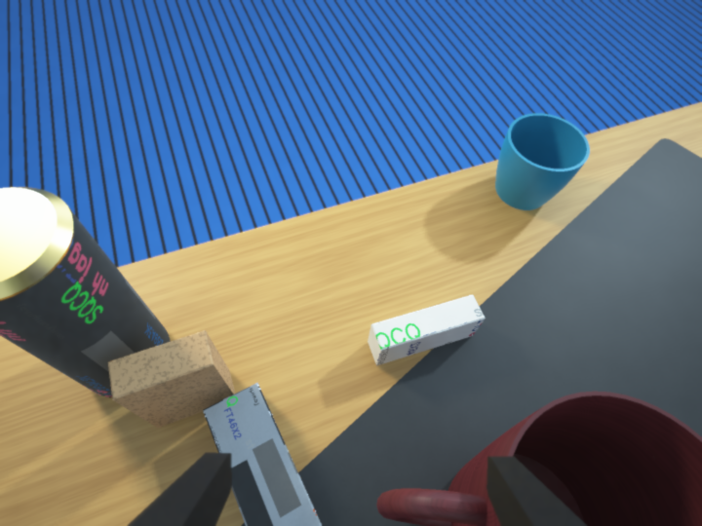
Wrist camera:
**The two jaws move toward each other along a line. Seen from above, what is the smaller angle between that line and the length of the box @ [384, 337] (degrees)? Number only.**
19

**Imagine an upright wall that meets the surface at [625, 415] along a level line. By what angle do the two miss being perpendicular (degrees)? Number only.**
89

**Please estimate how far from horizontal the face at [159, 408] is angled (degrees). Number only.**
90

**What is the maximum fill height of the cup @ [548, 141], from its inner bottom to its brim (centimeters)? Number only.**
4.9

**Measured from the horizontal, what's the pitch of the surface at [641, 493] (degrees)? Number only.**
87

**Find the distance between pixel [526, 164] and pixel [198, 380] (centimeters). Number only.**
25.1

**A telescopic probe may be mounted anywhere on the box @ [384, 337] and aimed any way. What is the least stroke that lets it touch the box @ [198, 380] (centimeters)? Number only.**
8.7

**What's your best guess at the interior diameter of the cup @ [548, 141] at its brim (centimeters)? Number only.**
5.4

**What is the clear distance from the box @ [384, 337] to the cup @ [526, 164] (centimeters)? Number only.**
10.1

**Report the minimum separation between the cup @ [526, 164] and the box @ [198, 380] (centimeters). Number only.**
23.5

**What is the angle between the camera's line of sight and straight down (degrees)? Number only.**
31

